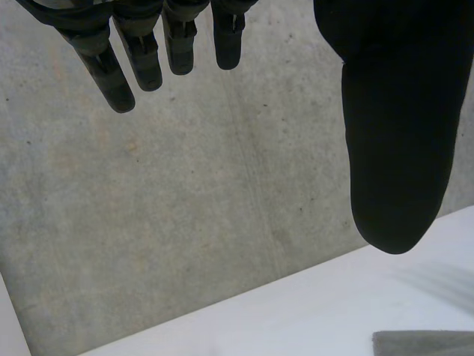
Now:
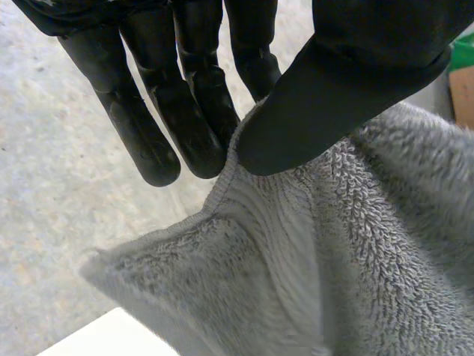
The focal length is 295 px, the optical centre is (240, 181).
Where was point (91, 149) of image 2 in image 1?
[201, 167]
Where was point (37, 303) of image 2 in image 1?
[142, 289]
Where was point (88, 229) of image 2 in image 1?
[189, 235]
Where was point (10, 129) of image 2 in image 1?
[144, 145]
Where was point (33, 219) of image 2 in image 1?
[149, 220]
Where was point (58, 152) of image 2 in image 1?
[175, 167]
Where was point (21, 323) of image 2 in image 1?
[129, 303]
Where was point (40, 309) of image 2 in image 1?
[144, 295]
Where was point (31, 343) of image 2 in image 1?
[133, 321]
